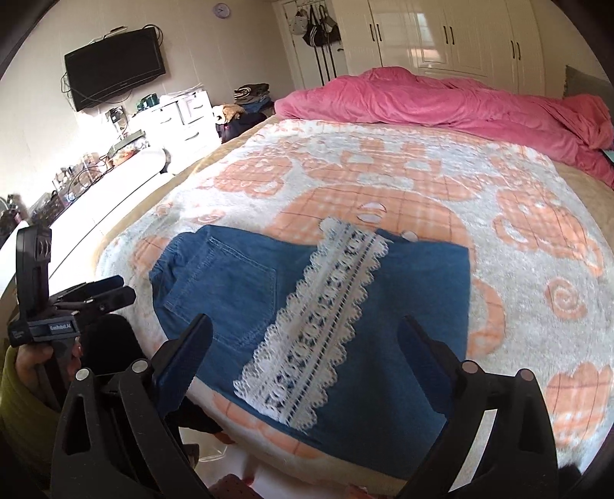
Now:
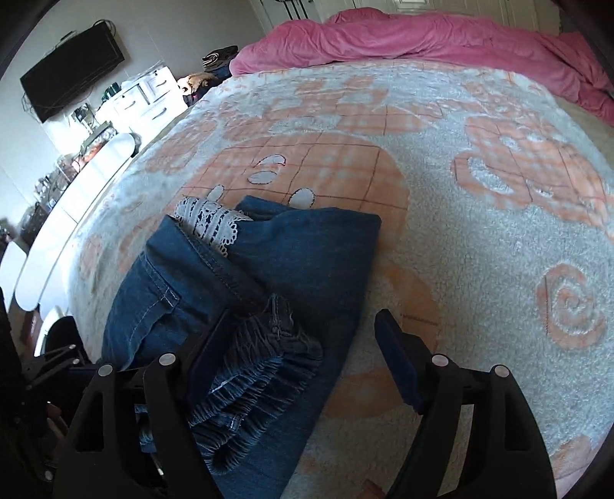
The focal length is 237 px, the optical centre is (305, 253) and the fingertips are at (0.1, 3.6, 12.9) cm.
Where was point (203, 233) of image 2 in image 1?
[358, 247]
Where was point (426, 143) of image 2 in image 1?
[476, 208]
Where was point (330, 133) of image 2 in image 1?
[412, 193]
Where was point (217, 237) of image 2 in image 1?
[370, 251]
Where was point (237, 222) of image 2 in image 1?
[387, 242]
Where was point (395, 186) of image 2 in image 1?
[464, 235]
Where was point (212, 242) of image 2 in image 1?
[365, 254]
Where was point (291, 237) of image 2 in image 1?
[435, 258]
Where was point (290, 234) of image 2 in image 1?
[434, 256]
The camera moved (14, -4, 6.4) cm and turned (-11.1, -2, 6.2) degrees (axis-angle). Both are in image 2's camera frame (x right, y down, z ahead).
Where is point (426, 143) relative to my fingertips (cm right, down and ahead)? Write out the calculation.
Match in image 1: (476, 208)
Lens distortion: too large to triangulate
Depth ≈ 19.7 cm
Right of the camera ≈ 12.3 cm
Down from the camera ≈ -11.1 cm
Offset = (right, down, depth) - fingertips = (12.3, -11.1, 19.7) - (0.1, 3.6, 12.9) = (12.2, -14.7, 6.8) cm
Between the fingers? no
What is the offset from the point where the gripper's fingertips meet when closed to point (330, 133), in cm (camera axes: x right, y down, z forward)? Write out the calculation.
Match in image 1: (412, 193)
Lens distortion: too large to triangulate
Depth ≈ 25.3 cm
Right of the camera ≈ 3.0 cm
Down from the camera ≈ -14.1 cm
Offset = (right, down, depth) - fingertips = (3.0, -14.1, 25.3) - (0.1, 3.6, 12.9) = (2.9, -17.7, 12.4) cm
Between the fingers? no
